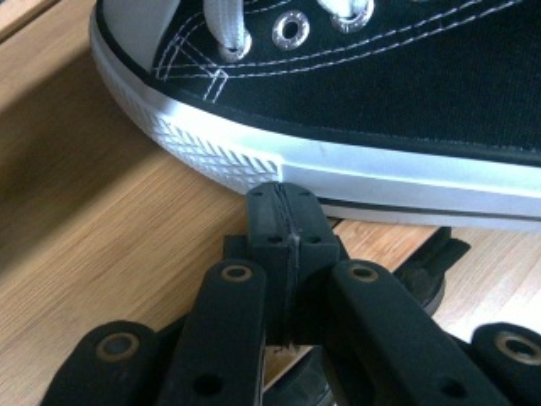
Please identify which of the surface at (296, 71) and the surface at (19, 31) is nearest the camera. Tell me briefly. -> Pretty sure it's the surface at (296, 71).
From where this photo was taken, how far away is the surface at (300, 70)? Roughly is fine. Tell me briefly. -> 102 millimetres.
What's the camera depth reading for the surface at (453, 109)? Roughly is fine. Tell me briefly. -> The surface at (453, 109) sits about 97 millimetres away.
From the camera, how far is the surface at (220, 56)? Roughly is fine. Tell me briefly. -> The surface at (220, 56) sits about 114 millimetres away.
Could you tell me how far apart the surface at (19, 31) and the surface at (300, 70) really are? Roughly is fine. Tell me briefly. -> It comes to 170 millimetres.
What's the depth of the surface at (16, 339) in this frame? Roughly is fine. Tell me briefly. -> The depth is 119 millimetres.
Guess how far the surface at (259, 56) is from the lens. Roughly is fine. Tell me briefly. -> The camera is 110 millimetres from the surface at (259, 56).
